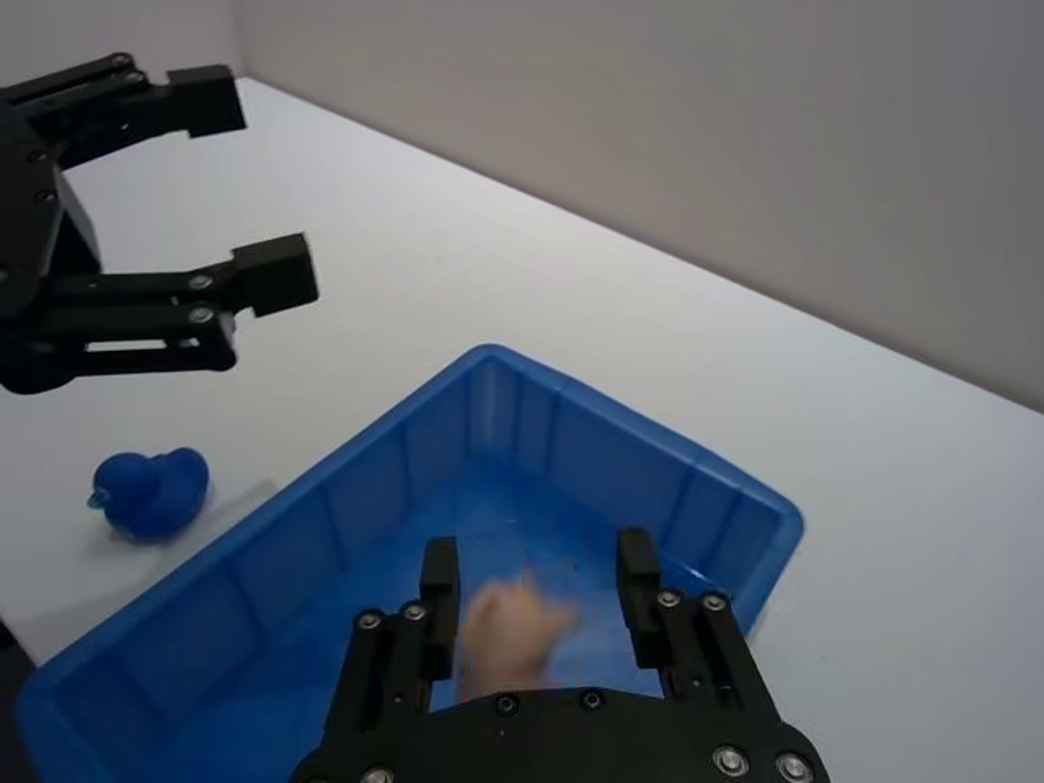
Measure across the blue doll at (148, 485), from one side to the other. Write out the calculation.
True size ≈ 4.5 cm
Opposite edges: (146, 455), (154, 542)
Size in pixels = sqrt((154 - 146)^2 + (542 - 455)^2) = 87 px
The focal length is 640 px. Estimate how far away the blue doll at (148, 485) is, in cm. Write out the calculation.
Distance from the camera = focal length * true size / size in pixels = 640 * 4.5 / 87 = 33.1 cm
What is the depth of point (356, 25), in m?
0.66
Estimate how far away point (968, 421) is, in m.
0.42
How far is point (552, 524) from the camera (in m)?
0.34
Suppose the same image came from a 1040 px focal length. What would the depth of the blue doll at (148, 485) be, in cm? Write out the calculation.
Distance from the camera = focal length * true size / size in pixels = 1040 * 4.5 / 87 = 53.8 cm
